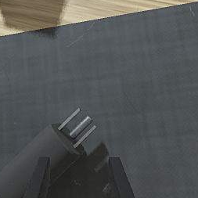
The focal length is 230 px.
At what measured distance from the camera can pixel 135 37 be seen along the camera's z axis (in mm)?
153

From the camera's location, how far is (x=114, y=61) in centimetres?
15.3

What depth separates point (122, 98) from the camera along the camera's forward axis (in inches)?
5.91

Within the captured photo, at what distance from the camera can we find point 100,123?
0.492 ft

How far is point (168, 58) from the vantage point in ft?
0.491

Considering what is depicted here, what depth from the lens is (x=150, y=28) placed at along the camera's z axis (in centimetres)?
15.3

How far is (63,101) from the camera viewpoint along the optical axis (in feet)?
0.503

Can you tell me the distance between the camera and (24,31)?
0.161 meters
